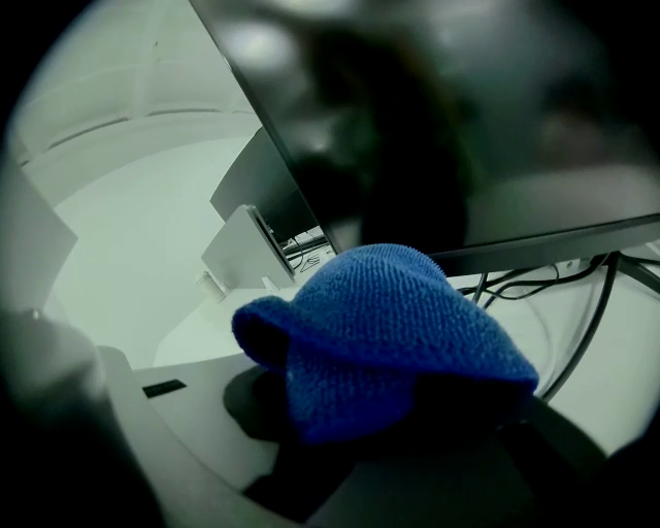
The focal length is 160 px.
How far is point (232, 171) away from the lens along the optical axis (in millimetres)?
511

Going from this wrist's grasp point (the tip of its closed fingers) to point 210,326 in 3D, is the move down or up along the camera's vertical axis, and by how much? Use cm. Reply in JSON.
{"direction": "down", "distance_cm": 22.2}

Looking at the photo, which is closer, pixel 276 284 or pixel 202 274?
pixel 276 284

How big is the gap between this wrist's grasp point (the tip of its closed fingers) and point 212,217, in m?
2.06

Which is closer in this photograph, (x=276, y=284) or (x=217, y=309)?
(x=276, y=284)

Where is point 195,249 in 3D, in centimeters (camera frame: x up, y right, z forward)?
(11.7, -146.9, 132.7)

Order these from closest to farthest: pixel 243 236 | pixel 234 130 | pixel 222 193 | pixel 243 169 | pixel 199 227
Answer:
1. pixel 243 236
2. pixel 243 169
3. pixel 222 193
4. pixel 199 227
5. pixel 234 130

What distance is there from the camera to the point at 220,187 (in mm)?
587

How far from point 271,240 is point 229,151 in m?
2.48

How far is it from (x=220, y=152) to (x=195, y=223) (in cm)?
115.5

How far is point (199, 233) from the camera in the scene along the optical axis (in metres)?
1.38

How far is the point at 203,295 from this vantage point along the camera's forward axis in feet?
4.30

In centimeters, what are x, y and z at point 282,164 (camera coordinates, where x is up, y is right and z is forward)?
(29.9, -16.4, 43.0)

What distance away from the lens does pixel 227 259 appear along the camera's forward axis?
0.58 metres

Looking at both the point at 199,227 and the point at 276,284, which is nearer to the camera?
the point at 276,284

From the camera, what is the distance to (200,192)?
1.42 meters

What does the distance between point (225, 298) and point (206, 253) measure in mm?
265

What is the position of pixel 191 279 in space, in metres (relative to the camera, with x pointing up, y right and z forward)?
(-0.201, -1.448, 1.247)

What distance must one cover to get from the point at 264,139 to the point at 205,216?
1.65 m

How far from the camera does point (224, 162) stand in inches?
66.16

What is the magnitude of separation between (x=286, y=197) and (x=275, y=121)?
476 millimetres

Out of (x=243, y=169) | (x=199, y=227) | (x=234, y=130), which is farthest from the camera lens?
(x=234, y=130)

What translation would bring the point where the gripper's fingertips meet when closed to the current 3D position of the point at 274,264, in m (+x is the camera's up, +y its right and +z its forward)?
(0.041, -0.154, 0.299)

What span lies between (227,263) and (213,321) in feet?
0.85

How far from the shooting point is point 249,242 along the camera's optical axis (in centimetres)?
40.2

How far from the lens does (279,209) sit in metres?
0.55
